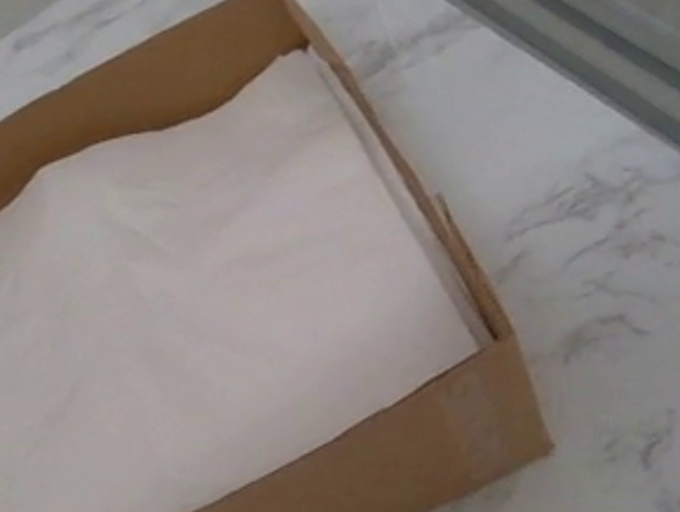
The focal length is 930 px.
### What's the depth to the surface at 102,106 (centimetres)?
38.0 cm.

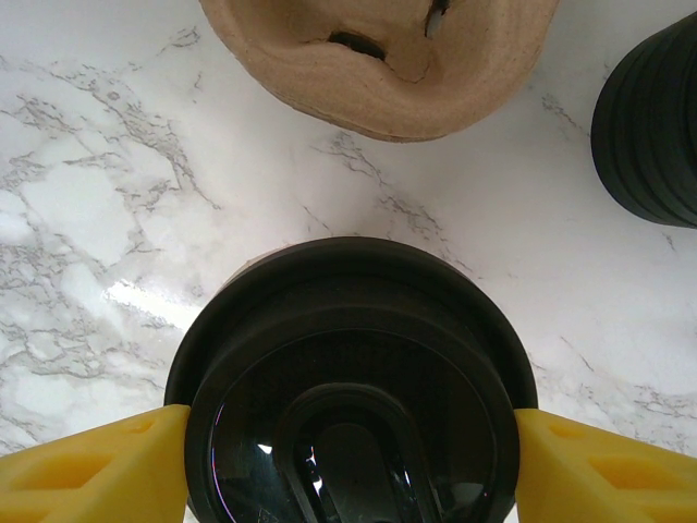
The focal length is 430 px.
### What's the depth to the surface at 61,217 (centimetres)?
21.3 cm.

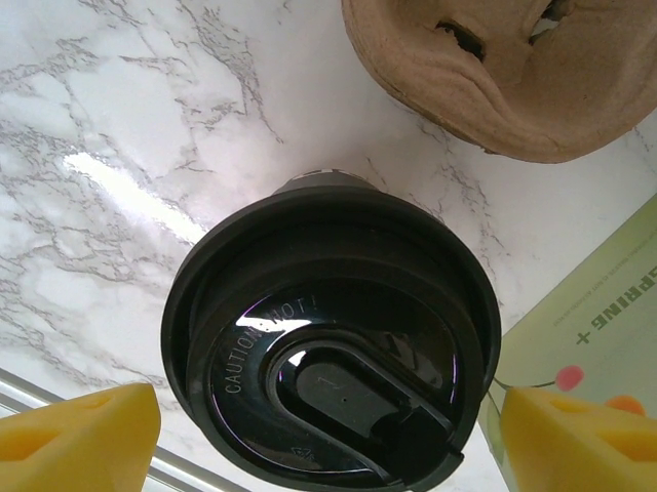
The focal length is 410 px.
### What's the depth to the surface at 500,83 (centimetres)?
15.8 cm.

